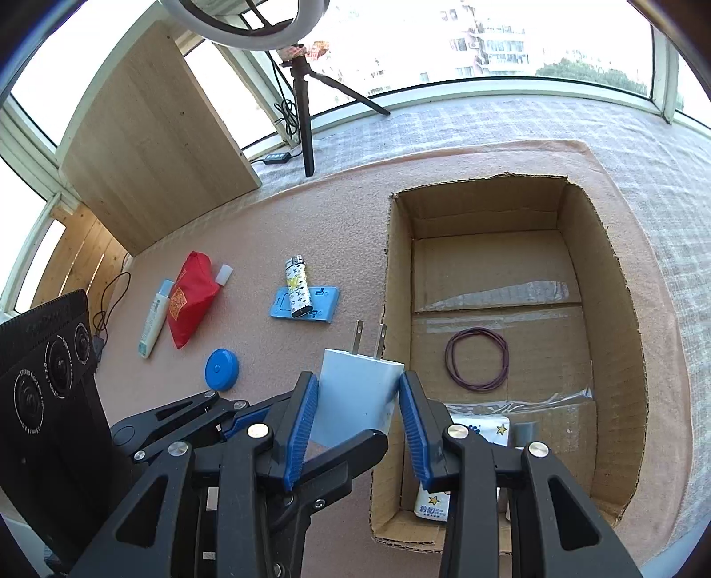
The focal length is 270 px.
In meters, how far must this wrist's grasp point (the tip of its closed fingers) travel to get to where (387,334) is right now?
0.053

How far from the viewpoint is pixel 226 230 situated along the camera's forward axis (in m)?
0.421

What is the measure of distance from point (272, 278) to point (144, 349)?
282mm

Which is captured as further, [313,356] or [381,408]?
[313,356]

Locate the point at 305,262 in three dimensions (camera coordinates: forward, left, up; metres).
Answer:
(0.312, 0.059, 0.053)

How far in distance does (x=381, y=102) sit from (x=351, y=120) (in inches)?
2.71

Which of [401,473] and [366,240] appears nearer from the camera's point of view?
[401,473]

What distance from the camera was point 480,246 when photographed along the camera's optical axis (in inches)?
9.12

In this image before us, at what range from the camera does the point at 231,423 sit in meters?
0.118

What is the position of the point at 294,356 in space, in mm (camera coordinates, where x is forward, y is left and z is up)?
(265, 62, -48)

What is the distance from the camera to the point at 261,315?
30.5cm

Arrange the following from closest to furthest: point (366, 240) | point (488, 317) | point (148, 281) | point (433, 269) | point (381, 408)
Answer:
point (381, 408) < point (488, 317) < point (433, 269) < point (366, 240) < point (148, 281)

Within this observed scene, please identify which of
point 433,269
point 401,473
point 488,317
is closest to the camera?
point 401,473

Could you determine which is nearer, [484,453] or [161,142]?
[484,453]

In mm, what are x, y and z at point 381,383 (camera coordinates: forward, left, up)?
(112, -10, -32)

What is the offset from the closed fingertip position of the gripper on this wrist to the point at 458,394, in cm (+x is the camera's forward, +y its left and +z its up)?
(6.2, -7.6, -2.8)

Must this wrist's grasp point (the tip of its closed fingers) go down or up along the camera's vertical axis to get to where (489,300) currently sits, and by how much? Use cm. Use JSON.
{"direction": "up", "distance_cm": 4.4}

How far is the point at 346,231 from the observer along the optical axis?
1.011 ft

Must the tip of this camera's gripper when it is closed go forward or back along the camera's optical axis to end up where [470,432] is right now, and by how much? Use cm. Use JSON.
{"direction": "back", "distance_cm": 5.3}

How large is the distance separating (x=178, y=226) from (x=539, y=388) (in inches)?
28.04

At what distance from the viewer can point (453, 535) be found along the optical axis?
4.4 cm

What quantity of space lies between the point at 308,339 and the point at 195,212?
44.7cm

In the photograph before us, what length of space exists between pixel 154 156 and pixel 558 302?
26.25 inches

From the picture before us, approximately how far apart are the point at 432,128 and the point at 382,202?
0.590 ft

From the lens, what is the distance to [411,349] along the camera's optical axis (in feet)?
0.724

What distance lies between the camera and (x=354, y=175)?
34.9cm

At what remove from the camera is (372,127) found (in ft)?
1.325
